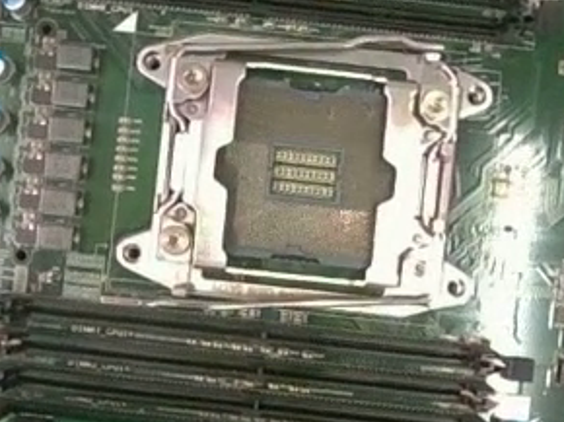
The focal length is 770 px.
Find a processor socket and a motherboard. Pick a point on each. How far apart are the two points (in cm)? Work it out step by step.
Processor socket: pixel (306, 172), depth ~ 22.0 cm
Motherboard: pixel (228, 170), depth ~ 21.9 cm
Offset across the image ~ 2.2 cm
Depth offset = 22.0 - 21.9 = 0.1 cm
Total distance = sqrt(offset across the image**2 + depth offset**2) = sqrt(2.2**2 + 0.1**2) = 2.2 cm
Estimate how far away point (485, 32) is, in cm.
21.9
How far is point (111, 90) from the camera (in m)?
0.223
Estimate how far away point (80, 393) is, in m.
0.221
